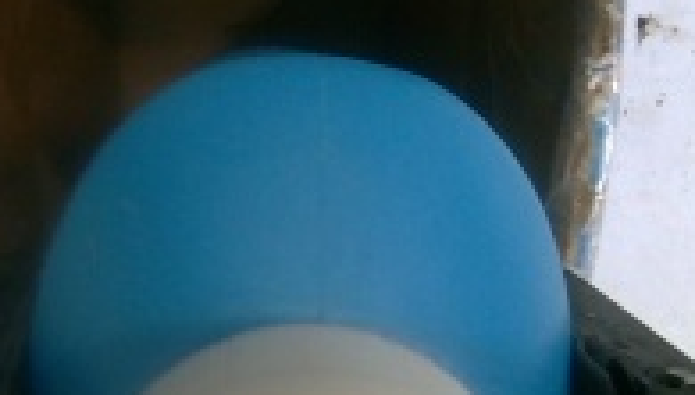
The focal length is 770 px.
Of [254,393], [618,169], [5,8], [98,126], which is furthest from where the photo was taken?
[618,169]

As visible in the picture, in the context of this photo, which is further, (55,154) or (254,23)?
(254,23)

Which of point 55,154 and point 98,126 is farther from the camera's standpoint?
point 98,126

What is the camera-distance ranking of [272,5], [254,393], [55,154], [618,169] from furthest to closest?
[618,169], [272,5], [55,154], [254,393]

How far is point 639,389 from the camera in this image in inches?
3.22

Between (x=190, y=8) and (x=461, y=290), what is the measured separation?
0.641ft

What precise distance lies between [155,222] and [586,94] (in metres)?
0.058

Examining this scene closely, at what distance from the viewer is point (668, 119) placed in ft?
0.918

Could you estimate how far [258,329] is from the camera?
0.071 metres

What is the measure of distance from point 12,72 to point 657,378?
0.127 metres

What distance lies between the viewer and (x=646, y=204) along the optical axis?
284mm

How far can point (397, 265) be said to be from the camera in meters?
0.077

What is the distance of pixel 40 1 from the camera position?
0.171 meters

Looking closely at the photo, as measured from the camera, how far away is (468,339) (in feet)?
0.259

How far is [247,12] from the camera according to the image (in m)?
0.254

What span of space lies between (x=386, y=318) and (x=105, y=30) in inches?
7.19

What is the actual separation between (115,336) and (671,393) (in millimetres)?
54

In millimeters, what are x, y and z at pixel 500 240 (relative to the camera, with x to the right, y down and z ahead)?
(15, 5, 84)

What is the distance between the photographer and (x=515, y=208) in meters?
0.086

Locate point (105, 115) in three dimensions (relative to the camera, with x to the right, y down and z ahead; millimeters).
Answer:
(-72, -25, 223)

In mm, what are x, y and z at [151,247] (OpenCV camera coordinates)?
(-20, 5, 75)

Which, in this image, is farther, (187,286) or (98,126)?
(98,126)

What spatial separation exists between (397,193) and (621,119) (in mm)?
216
